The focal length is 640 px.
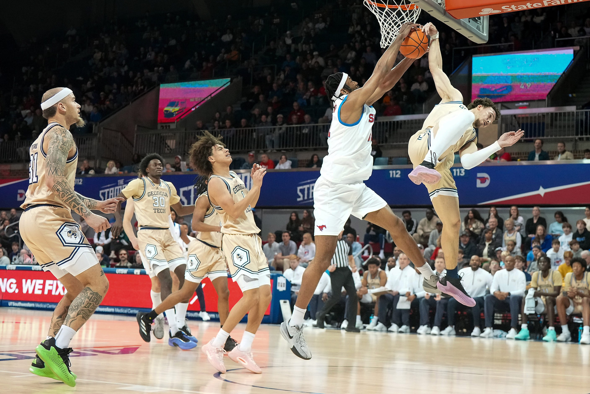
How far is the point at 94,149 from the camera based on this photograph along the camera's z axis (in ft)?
68.9

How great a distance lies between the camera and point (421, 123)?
17.4m

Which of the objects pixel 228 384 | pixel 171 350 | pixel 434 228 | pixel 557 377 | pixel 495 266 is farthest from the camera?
pixel 434 228

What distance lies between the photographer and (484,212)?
50.1 feet

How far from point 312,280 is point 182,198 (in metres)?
12.1

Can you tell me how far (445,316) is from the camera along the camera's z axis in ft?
38.9

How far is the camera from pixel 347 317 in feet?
39.2

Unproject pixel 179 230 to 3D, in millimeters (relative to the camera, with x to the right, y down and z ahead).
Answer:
(-2288, 672, 12648)

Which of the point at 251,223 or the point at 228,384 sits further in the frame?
the point at 251,223

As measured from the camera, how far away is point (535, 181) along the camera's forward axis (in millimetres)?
14203

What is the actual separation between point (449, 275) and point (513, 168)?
9.14m

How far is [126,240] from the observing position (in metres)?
17.0

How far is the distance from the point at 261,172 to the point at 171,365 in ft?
6.56

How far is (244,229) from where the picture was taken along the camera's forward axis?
601cm

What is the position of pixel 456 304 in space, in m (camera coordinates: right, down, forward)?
(2.92, 1.96, 11.56)

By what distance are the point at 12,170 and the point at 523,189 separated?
1581cm

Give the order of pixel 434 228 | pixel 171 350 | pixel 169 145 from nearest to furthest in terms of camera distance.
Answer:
pixel 171 350
pixel 434 228
pixel 169 145

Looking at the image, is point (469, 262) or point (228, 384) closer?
point (228, 384)

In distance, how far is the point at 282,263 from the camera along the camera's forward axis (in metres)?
14.4

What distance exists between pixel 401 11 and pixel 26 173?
16979 mm

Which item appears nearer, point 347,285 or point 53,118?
point 53,118

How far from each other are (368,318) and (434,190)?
7176 millimetres

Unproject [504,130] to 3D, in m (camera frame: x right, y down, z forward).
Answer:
(5.20, -1.65, 15.85)
